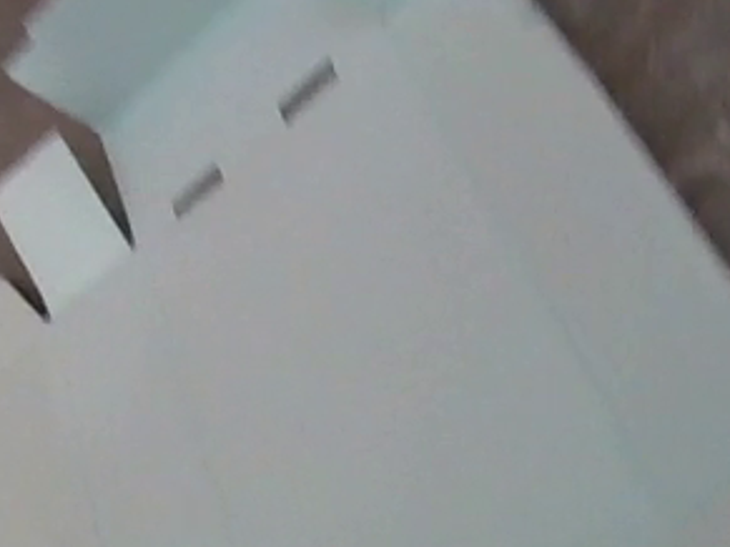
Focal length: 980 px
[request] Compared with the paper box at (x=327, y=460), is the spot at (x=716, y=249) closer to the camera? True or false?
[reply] True.
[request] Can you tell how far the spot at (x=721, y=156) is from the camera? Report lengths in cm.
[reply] About 20.4cm.
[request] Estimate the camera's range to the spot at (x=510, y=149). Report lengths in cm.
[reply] About 23.2cm.
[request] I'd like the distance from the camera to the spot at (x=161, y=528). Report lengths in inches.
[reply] About 10.3in.
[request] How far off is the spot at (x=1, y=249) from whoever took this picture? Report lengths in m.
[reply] About 0.340m.
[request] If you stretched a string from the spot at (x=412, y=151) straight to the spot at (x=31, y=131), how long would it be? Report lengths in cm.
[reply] About 16.7cm.
